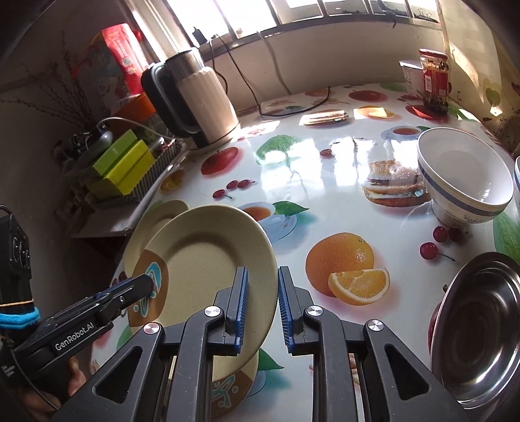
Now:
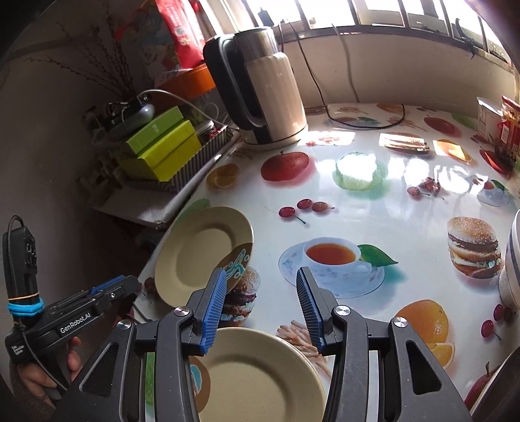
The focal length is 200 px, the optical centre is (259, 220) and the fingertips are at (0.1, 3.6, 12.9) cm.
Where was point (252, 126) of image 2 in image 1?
[188, 134]
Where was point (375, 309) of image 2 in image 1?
[289, 249]
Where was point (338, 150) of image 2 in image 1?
[263, 138]
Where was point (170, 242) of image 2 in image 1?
[135, 239]
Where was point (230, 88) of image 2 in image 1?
[164, 106]
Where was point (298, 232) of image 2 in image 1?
[226, 205]
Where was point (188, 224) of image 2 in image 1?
[146, 221]
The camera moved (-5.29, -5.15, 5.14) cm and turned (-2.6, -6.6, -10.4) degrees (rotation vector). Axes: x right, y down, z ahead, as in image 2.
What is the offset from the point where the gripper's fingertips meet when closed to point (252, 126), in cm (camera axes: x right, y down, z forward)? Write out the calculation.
Match in image 1: (188, 134)
Lens distortion: too large to triangulate
Depth by eye ≈ 29.2 cm
Right of the camera ≈ -1.2 cm
Down from the camera ≈ -14.9 cm
Offset = (right, down, depth) − fingertips = (-1.2, -14.9, 29.2) − (0.1, 3.6, 12.9) = (-1.3, -18.5, 16.3) cm
If I closed now, would that point be between the fingertips? no
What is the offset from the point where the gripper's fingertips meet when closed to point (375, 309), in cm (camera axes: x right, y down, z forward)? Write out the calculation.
Match in image 1: (289, 249)
Lens distortion: too large to triangulate
Depth by eye ≈ 14.2 cm
Right of the camera ≈ 10.2 cm
Down from the camera ≈ 7.8 cm
Offset = (right, down, depth) − fingertips = (10.2, 7.8, 14.2) − (0.1, 3.6, 12.9) = (10.1, 4.2, 1.3) cm
If I closed now, would that point be between the fingertips? no
